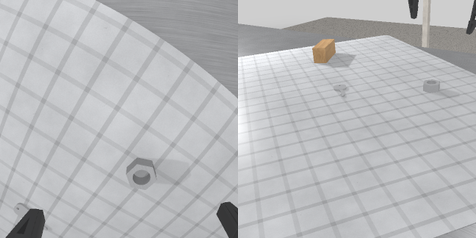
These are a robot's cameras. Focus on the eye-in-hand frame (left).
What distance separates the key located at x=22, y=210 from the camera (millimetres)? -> 230 millimetres.
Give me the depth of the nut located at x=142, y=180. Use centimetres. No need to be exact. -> 20 centimetres.
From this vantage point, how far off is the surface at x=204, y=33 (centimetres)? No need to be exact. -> 16 centimetres.
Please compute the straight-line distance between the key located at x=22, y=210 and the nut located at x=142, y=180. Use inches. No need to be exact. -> 6 inches.
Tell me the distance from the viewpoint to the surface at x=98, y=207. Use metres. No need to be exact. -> 0.22 metres.
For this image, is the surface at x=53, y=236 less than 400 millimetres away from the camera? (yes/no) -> Yes.
